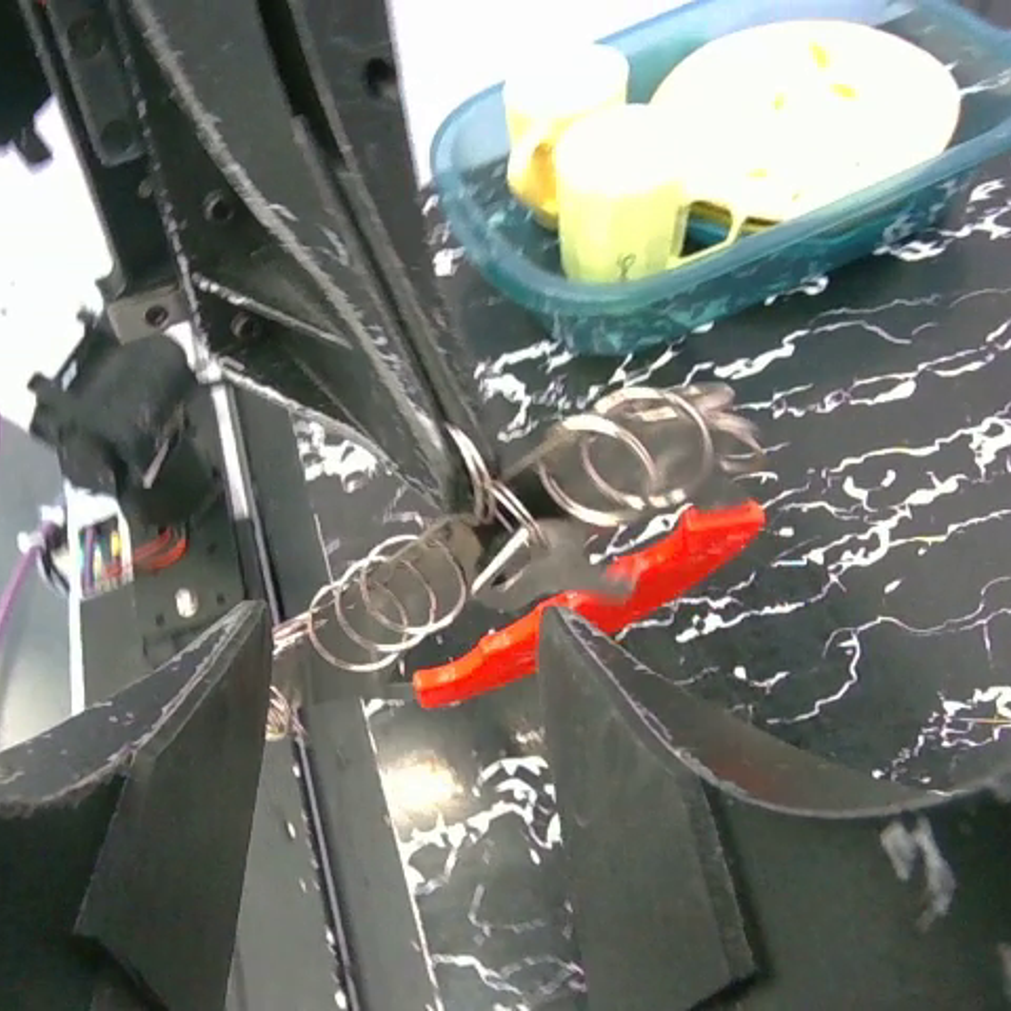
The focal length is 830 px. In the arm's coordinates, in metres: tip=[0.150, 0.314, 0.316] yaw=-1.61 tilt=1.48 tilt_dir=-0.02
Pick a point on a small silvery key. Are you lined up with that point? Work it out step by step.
Small silvery key: pixel (514, 557)
Going straight down, the gripper lands at: (535, 909)
Offset right in the image ~ 0.020 m, ignoring height (the point only appears left of the landing spot because of the viewpoint)
Offset up in the image ~ 0.015 m
Image right, in the arm's axes = (cos(yaw), sin(yaw)) = (cos(-1.61), sin(-1.61)) = (-0.039, -0.999)
Image up, in the arm's axes = (-sin(yaw), cos(yaw)) = (0.999, -0.039)
Move = offset right * image right + offset up * image up = 0.020 * (-0.039, -0.999) + 0.015 * (0.999, -0.039) = (0.014, -0.021) m
New position = tip + move = (0.150, 0.314) + (0.014, -0.021) = (0.164, 0.293) m
Length of the move = sqrt(0.014**2 + (-0.021)**2) = 0.025 m
Lined up (within 0.02 m)? 0.025 >= 0.02, so no
